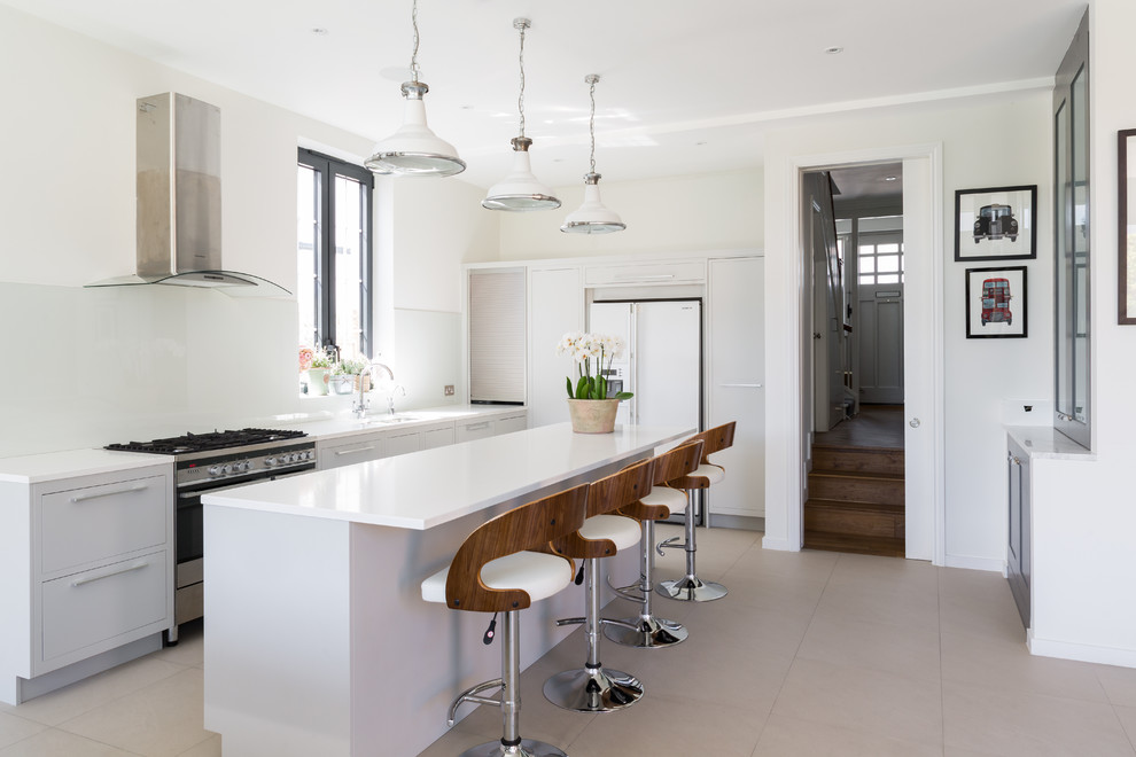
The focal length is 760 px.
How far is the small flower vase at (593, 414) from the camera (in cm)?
398.0
